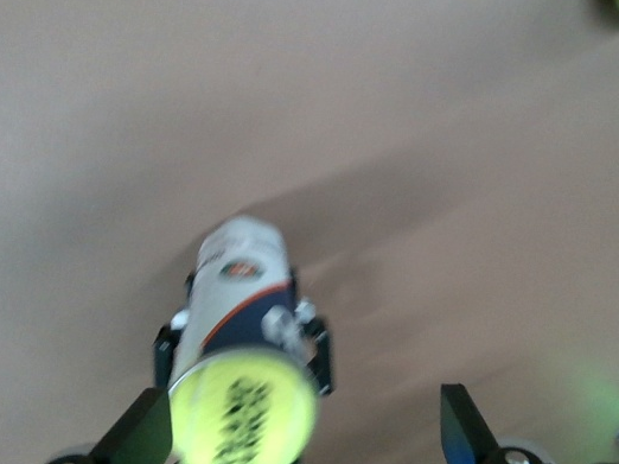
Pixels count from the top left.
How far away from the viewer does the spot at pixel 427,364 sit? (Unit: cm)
49.5cm.
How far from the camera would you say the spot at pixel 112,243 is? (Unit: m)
0.401m.
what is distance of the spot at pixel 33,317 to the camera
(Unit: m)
0.422m.
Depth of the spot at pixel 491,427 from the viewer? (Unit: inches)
21.5in.
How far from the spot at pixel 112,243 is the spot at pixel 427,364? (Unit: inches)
13.4in.
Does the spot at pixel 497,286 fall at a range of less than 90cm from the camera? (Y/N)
Y.
